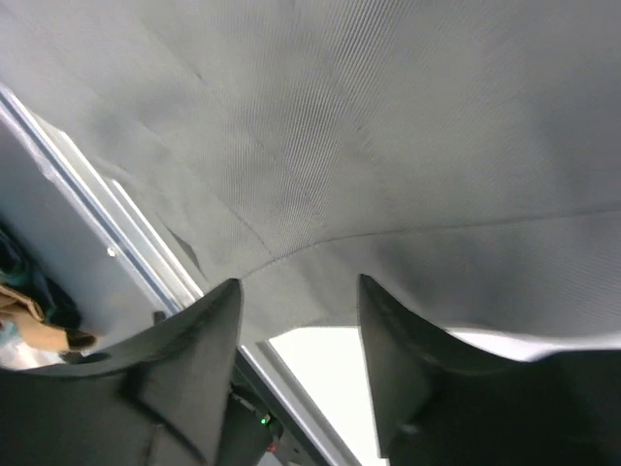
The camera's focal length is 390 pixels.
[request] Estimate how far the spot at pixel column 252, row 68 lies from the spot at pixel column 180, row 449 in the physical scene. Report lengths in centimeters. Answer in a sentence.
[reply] The spot at pixel column 180, row 449 and the spot at pixel column 252, row 68 sit about 11.8 cm from each other.
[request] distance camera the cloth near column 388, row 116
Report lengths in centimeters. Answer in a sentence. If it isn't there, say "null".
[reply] The cloth near column 388, row 116 lies at roughly 11.7 cm from the camera.
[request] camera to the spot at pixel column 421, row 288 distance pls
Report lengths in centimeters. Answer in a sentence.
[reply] The distance from the camera to the spot at pixel column 421, row 288 is 15.2 cm.
